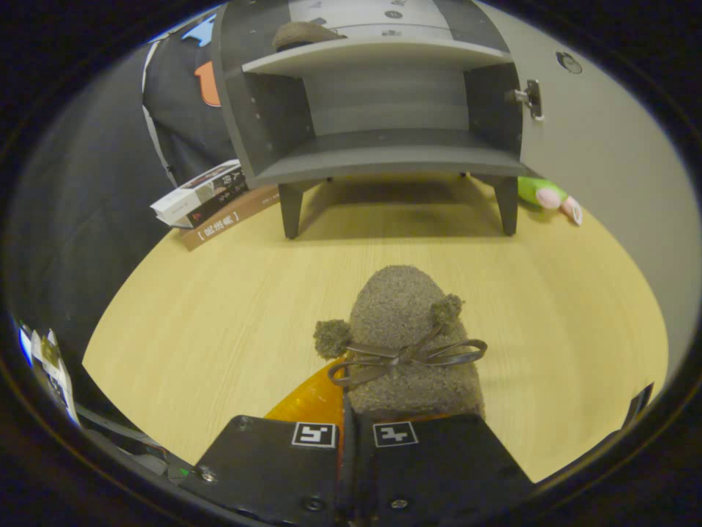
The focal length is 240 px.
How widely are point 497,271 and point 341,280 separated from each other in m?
0.191

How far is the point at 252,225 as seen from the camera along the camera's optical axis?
42.7cm

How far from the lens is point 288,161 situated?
30.2 centimetres

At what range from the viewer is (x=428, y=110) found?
0.379 metres

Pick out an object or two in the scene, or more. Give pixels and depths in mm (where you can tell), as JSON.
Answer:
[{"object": "light wooden tabletop", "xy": [207, 314], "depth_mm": 262}, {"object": "brown fuzzy shoe", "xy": [401, 337]}, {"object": "grey shoe cabinet", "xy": [382, 155], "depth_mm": 264}]

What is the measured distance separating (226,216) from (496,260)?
1.576 ft

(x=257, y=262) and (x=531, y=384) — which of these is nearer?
(x=531, y=384)

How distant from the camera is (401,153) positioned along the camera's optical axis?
26.4 cm

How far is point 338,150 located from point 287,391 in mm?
349

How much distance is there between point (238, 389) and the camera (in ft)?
0.570

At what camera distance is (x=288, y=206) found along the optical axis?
13.07 inches

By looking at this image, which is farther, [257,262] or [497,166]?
[257,262]

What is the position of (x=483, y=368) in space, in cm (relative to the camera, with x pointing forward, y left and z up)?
(15.9, -11.4, -10.3)

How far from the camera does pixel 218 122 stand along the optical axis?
0.508 m

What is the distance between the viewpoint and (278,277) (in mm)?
299

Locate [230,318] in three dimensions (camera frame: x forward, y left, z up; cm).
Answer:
(25.3, 14.7, -7.6)

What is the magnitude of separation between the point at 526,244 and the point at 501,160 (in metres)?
0.144

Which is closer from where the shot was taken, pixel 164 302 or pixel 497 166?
pixel 497 166
